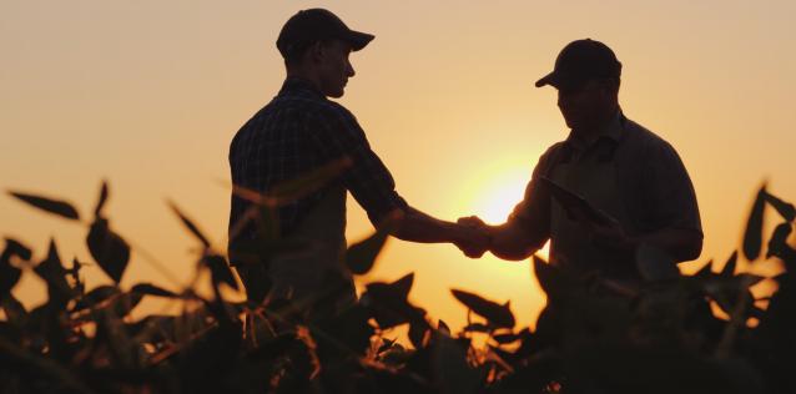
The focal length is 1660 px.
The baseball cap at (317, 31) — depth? 4.73 metres
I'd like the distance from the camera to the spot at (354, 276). 2.13 metres
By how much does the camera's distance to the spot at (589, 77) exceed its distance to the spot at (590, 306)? 2.79 metres
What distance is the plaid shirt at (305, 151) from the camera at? 4.46 metres
